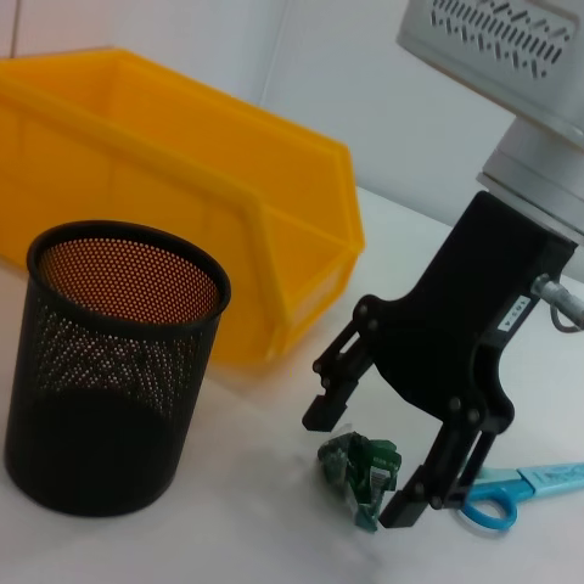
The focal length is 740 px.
**Question:** I need the width of the pen holder at (116, 365). (Unit: inches) Tell me briefly.
**Answer:** The physical width of the pen holder at (116, 365) comes out to 3 inches.

**Question:** How long is the pen holder at (116, 365) at its longest point (inches)? Tell me briefly.
**Answer:** The longest visible dimension of the pen holder at (116, 365) is 5 inches.

**Question:** What's the distance to the pen holder at (116, 365) from the camera position (inches)? Tell me briefly.
**Answer:** From the lens, the pen holder at (116, 365) is about 11 inches away.

